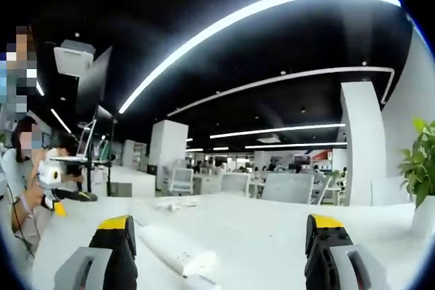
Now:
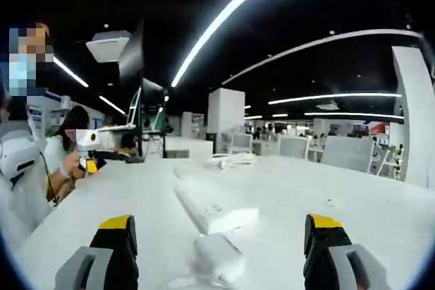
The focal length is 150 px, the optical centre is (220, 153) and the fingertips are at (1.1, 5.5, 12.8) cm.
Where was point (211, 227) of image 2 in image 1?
[185, 270]
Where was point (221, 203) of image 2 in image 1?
[186, 250]
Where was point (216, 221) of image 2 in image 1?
[188, 265]
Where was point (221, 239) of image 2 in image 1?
[199, 277]
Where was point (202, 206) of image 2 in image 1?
[173, 254]
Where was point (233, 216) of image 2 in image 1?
[200, 260]
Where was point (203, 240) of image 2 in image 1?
[189, 280]
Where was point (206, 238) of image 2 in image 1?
[190, 279]
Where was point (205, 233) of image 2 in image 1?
[182, 275]
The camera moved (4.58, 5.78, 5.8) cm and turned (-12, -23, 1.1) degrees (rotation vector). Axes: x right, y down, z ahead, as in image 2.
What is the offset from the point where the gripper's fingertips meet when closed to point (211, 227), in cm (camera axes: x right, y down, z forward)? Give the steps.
Match in image 1: (185, 270)
Lens distortion: too large to triangulate
Depth ≈ 18.6 cm
Right of the camera ≈ -1.2 cm
Down from the camera ≈ 10.0 cm
From the fingertips = (right, down, depth) − fingertips = (-1.2, 10.0, 18.6) − (1.1, 5.5, 12.8) = (-2.3, 4.5, 5.8) cm
Would closing now pinch that exact spot? no
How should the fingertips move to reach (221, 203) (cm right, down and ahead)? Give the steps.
Match in image 1: (186, 250)
Lens distortion: too large to triangulate
Depth ≈ 22.8 cm
Right of the camera ≈ 0.1 cm
Down from the camera ≈ 7.9 cm
From the fingertips = (right, down, depth) − fingertips = (0.1, 7.9, 22.8) − (1.1, 5.5, 12.8) = (-1.0, 2.4, 10.0) cm
Would closing now pinch that exact spot? no
